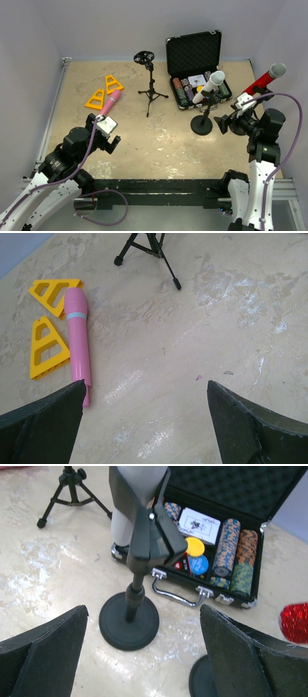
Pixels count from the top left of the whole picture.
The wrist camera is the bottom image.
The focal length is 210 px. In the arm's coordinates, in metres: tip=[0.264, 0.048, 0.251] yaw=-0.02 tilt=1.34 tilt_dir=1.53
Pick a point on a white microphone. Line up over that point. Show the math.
White microphone: at (122, 529)
Going straight down, the gripper lands at: (125, 669)
Gap right in the image ~ -0.020 m
Gap up in the image ~ 0.113 m
Image right, in the arm's axes = (cos(yaw), sin(yaw)) = (cos(-0.02), sin(-0.02)) = (1.000, -0.020)
Image up, in the arm's axes = (-sin(yaw), cos(yaw)) = (0.020, 1.000)
Move = gap right * image right + gap up * image up = -0.020 * (1.000, -0.020) + 0.113 * (0.020, 1.000) = (-0.018, 0.113) m
Goal = tip + move = (0.264, 0.048) + (-0.018, 0.113) = (0.246, 0.161) m
Distance to move = sqrt((-0.018)**2 + 0.113**2) = 0.114 m
Lined up before moving (within 0.02 m)? 0.114 >= 0.02, so no
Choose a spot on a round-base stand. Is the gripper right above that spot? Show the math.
Round-base stand: at (129, 620)
Going straight down, the gripper lands at: (125, 669)
Gap right in the image ~ 0.001 m
Gap up in the image ~ 0.076 m
Image right, in the arm's axes = (cos(yaw), sin(yaw)) = (cos(-0.02), sin(-0.02)) = (1.000, -0.020)
Image up, in the arm's axes = (-sin(yaw), cos(yaw)) = (0.020, 1.000)
Move = gap right * image right + gap up * image up = 0.001 * (1.000, -0.020) + 0.076 * (0.020, 1.000) = (0.003, 0.076) m
Goal = tip + move = (0.264, 0.048) + (0.003, 0.076) = (0.267, 0.124) m
Distance to move = sqrt(0.003**2 + 0.076**2) = 0.076 m
Lined up (within 0.02 m)? 0.076 >= 0.02, so no
